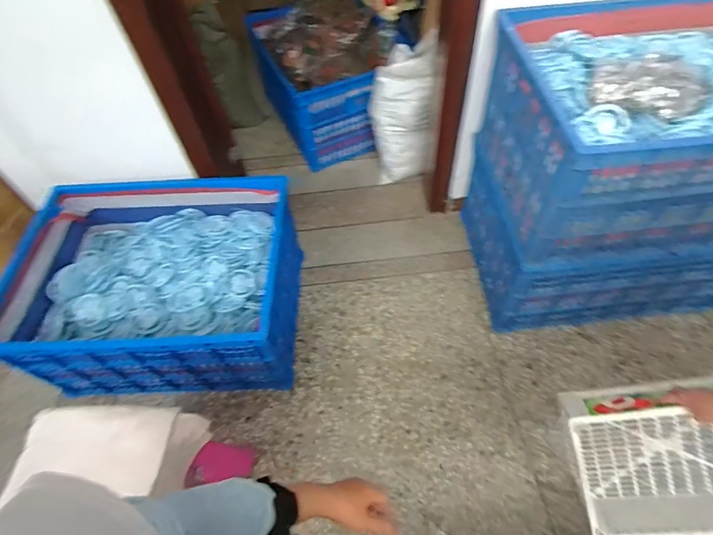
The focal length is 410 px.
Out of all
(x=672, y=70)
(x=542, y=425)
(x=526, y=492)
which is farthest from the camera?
(x=542, y=425)

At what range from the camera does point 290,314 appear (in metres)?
1.46

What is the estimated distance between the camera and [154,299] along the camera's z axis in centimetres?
140.2

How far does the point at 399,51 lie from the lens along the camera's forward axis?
5.117 feet

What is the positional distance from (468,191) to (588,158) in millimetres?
828

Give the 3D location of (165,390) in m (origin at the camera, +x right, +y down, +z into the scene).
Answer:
(-0.644, 0.414, 1.412)

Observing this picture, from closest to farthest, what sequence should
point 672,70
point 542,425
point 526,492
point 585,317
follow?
point 672,70, point 526,492, point 542,425, point 585,317

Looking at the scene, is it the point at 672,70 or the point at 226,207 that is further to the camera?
the point at 226,207

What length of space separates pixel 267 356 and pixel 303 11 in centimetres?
171.0

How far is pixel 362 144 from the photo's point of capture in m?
1.94

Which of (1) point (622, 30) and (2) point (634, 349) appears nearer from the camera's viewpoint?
(1) point (622, 30)

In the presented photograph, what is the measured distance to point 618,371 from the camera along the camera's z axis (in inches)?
55.10

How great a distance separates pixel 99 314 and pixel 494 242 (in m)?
1.31

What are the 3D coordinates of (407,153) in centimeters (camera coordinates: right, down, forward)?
(22.4, -50.2, 182.2)

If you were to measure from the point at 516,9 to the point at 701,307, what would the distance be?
118.5 centimetres

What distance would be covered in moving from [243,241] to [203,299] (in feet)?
0.82

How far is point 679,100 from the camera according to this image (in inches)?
37.44

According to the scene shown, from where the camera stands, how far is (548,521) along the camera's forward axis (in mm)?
1111

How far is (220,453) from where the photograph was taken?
128.2cm

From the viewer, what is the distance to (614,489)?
2.828 feet

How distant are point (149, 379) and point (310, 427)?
1.701ft

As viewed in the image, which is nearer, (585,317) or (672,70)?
(672,70)

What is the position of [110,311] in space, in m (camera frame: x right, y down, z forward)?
(-0.779, 0.138, 1.335)
